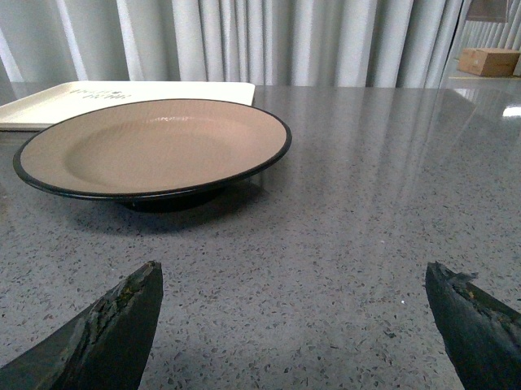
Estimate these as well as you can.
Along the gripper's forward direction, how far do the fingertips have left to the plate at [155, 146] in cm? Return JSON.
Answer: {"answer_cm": 23.8}
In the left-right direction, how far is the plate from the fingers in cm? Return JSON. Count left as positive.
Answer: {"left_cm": 11.6}
